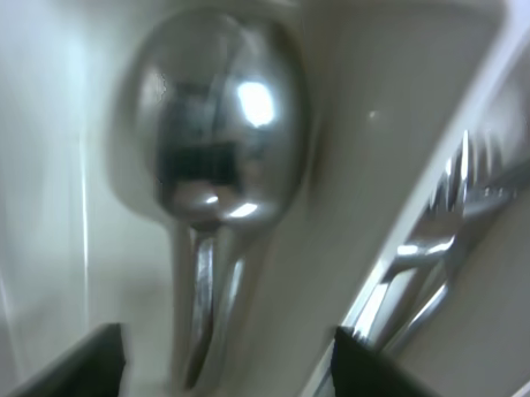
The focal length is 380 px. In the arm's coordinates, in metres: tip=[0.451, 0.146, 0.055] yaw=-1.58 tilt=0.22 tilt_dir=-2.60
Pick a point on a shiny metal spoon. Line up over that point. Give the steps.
Shiny metal spoon: pixel (220, 119)
Where the gripper would land: (208, 221)
Error right in the image ≈ 0.005 m
Error up in the image ≈ 0.040 m
Image right, in the arm's axes = (cos(yaw), sin(yaw)) = (cos(-1.58), sin(-1.58)) = (-0.009, -1.000)
Image up, in the arm's axes = (-sin(yaw), cos(yaw)) = (1.000, -0.009)
Move = error right × image right + error up × image up = 0.005 × (-0.009, -1.000) + 0.040 × (1.000, -0.009) = (0.040, -0.005) m
Target = tip + move = (0.451, 0.146) + (0.040, -0.005) = (0.491, 0.141) m
Length of the move = √(0.040² + (-0.005)²) = 0.040 m
Lined up to begin with (within 0.02 m)? 0.040 ≥ 0.02, so no
